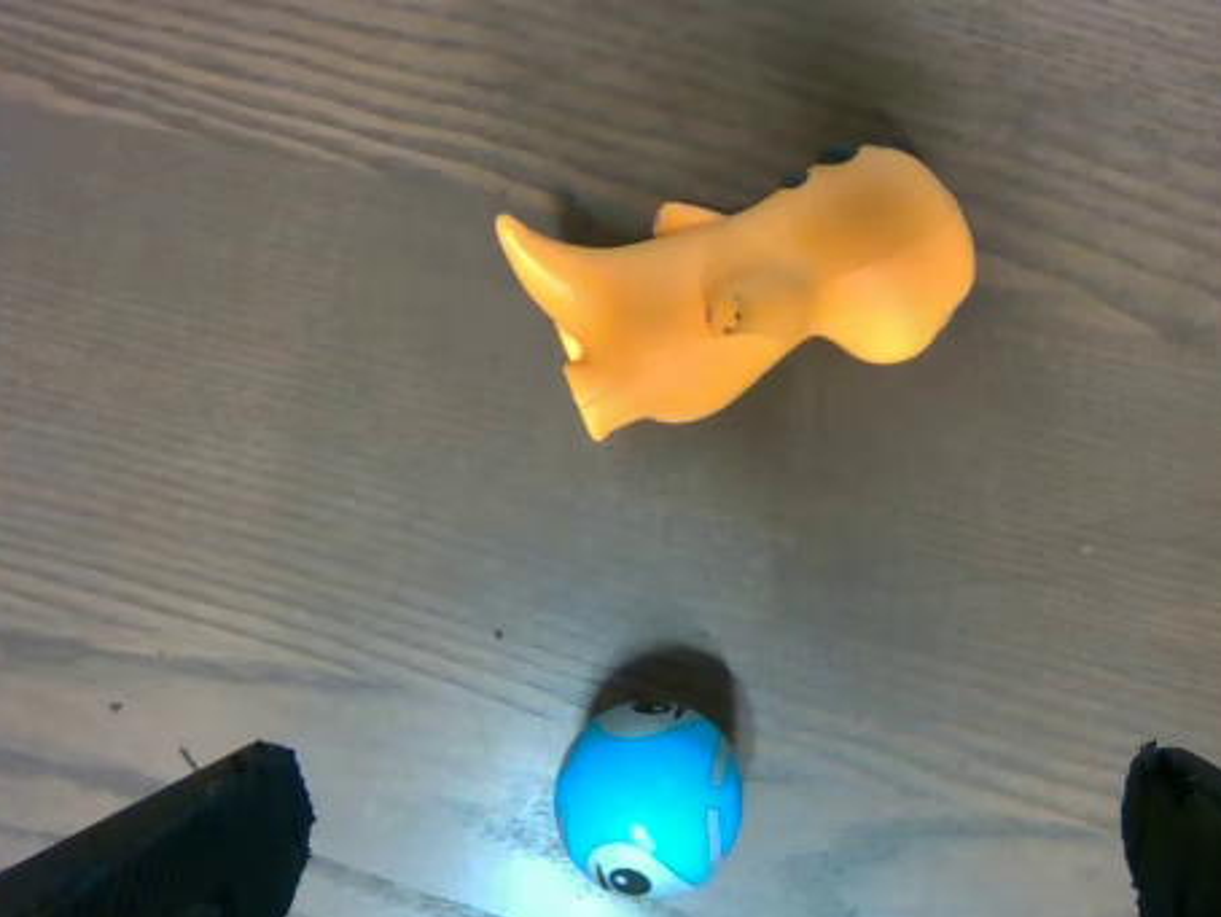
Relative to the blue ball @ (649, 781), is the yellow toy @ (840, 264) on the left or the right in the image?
Right.
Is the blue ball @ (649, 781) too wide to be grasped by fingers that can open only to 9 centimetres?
No.
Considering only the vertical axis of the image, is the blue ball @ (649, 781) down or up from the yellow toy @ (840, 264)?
Down.
